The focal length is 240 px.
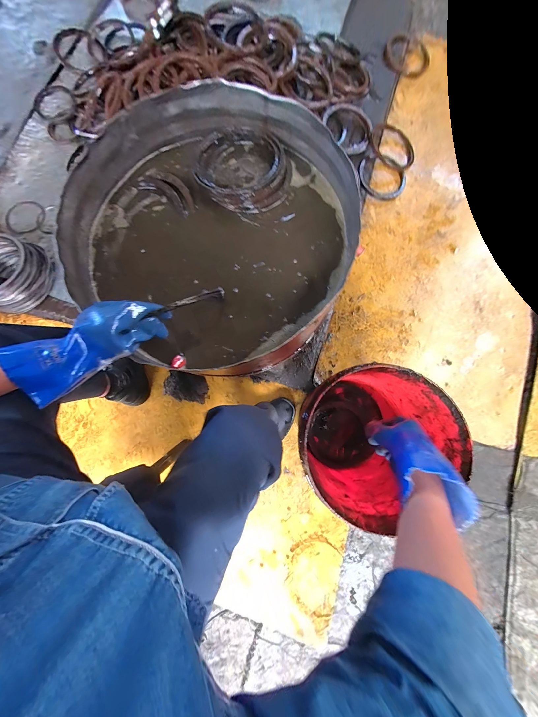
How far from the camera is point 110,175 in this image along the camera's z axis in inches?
20.51

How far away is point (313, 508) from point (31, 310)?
107.2 centimetres

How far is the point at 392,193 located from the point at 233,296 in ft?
2.83

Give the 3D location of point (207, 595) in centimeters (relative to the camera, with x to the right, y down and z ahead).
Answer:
(-8.0, 30.9, 31.3)

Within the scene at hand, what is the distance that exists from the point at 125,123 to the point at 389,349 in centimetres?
87.0

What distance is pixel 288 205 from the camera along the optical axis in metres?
0.53

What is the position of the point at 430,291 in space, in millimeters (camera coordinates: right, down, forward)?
(568, -236, 848)

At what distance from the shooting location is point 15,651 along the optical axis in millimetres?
125

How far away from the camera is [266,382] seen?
0.77m

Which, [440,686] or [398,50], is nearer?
[440,686]

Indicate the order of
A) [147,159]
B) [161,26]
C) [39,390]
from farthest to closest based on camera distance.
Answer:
[161,26] → [147,159] → [39,390]

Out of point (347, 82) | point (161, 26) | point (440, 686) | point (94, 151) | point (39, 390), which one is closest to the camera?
point (440, 686)

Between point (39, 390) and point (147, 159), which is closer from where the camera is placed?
point (39, 390)

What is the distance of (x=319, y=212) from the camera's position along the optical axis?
1.759ft

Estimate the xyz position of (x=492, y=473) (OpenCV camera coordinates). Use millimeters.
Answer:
(667, 344, 717)

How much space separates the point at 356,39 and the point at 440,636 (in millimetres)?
1894

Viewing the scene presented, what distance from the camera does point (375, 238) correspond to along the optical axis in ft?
2.90

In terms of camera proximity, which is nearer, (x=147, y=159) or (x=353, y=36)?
(x=147, y=159)

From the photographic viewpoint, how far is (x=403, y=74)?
1093mm

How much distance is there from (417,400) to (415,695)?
1.536ft

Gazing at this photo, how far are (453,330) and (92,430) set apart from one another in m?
1.23

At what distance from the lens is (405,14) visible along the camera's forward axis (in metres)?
1.16

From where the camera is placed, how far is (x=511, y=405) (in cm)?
76.0
